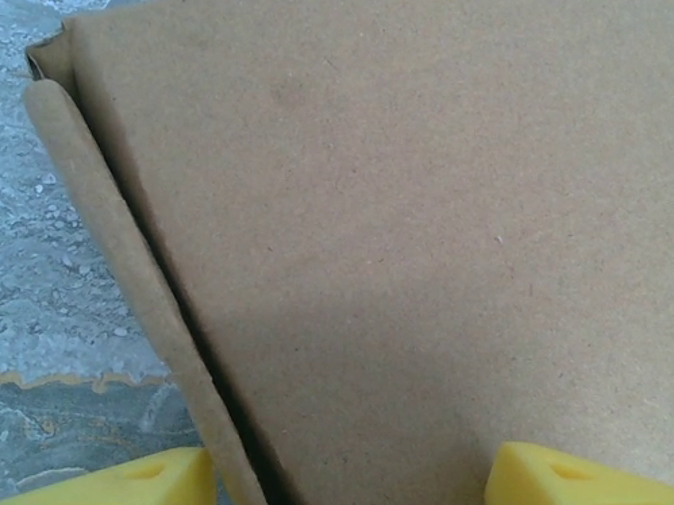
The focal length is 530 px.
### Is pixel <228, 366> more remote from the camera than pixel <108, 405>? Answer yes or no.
No

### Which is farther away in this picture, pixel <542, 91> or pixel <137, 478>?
Pixel <542, 91>

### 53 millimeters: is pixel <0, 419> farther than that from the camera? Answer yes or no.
Yes

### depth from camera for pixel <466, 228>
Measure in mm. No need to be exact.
103 millimeters

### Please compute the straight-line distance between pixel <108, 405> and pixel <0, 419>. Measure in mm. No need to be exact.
23 millimeters

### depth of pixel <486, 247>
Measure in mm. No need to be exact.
103 millimeters

